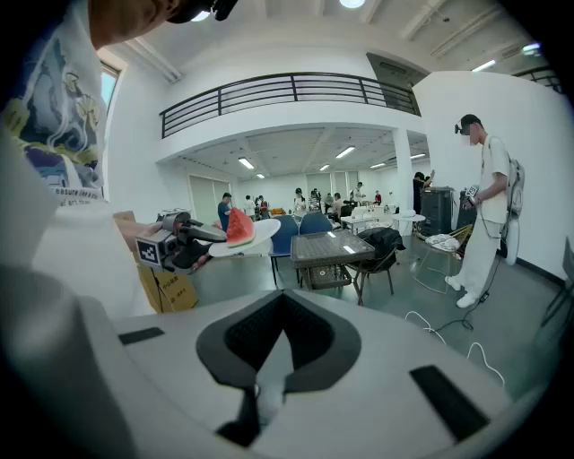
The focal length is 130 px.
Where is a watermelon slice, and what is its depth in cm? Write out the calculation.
Location: (239, 229)
Edges: (228, 227), (254, 227)
Size in pixels = 254 - 228 = 26 px
Physical size ~ 5.0 cm
Distance = focal length * physical size / size in pixels = 130 * 5.0 / 26 = 25.0 cm
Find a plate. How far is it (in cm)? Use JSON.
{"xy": [265, 229], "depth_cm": 26.8}
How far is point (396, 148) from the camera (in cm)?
229.1
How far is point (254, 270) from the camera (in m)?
2.351
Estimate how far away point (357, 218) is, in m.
2.626
